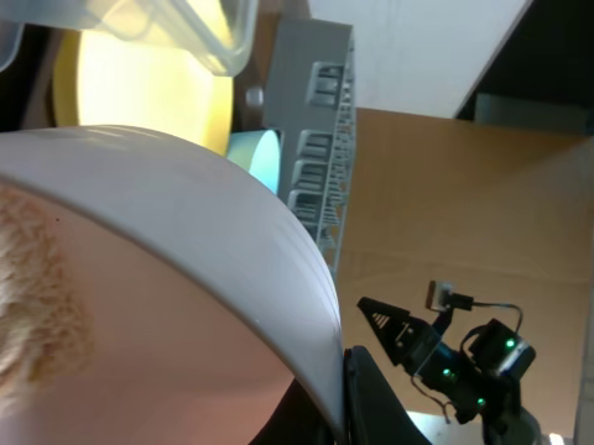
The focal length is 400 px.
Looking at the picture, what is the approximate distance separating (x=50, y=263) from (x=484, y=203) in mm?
1133

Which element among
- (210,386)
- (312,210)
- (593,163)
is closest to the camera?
(210,386)

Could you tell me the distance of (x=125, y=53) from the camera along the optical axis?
0.242 m

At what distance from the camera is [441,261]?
108.1 centimetres

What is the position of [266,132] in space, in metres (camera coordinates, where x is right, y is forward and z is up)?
(-0.027, 0.382, 0.084)

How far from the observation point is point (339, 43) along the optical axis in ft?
1.728

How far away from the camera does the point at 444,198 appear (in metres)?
1.097

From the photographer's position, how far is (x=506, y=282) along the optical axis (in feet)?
3.442

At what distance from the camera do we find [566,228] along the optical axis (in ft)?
3.420

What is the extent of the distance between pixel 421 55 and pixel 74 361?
0.865m

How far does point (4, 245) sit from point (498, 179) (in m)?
1.173

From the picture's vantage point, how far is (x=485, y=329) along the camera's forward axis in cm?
51.3

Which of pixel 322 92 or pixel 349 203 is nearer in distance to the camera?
pixel 322 92

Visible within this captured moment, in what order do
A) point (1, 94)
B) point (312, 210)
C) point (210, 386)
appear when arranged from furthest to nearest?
point (312, 210) → point (1, 94) → point (210, 386)

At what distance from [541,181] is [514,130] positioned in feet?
0.535

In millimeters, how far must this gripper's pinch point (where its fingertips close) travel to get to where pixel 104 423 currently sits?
81

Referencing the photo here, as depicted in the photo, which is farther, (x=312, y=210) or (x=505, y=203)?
(x=505, y=203)

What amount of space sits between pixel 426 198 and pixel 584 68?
0.594m

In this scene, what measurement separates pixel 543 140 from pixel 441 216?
14.55 inches

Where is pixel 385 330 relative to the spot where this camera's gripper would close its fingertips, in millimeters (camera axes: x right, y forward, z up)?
(103, 397, -101)

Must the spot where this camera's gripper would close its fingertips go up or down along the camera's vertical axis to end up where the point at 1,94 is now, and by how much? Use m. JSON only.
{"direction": "up", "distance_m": 0.086}

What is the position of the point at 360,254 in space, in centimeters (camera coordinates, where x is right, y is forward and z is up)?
(18.0, 111.2, -8.8)

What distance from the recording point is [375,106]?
1133 mm

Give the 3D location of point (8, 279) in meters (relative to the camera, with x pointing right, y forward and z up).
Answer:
(-0.076, 0.112, -0.015)

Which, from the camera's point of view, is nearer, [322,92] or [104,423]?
[104,423]

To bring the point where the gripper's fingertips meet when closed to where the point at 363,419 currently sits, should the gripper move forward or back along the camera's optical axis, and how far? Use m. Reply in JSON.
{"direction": "back", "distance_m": 0.033}

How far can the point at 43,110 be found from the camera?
0.195 m
